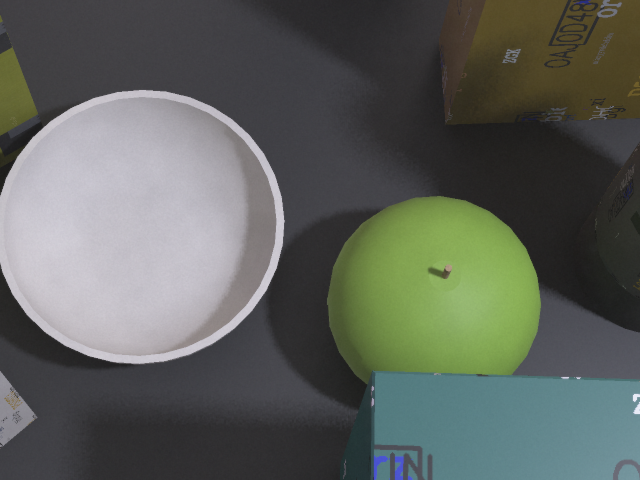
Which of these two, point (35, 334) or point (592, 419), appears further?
point (35, 334)

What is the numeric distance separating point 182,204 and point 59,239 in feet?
0.17

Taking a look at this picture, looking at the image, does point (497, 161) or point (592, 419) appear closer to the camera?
point (592, 419)

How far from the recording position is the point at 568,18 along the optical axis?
52.6 cm

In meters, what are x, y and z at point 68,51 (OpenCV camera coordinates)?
(-0.107, -0.080, 0.623)

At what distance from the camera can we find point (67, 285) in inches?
23.05

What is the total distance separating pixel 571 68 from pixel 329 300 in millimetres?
131

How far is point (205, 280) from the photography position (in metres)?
0.59

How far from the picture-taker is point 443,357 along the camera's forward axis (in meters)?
0.52

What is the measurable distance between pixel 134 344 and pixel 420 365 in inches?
4.65

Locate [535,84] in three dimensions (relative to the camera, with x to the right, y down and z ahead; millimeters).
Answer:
(85, -62, 583)

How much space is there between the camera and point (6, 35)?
513mm

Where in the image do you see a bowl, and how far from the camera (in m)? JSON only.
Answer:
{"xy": [140, 227], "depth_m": 0.597}

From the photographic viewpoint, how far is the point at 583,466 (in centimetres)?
40.4

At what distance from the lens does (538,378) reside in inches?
16.17

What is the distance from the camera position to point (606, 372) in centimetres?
59.1

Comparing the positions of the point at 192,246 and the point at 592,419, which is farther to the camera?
the point at 192,246

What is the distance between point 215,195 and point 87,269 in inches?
2.35
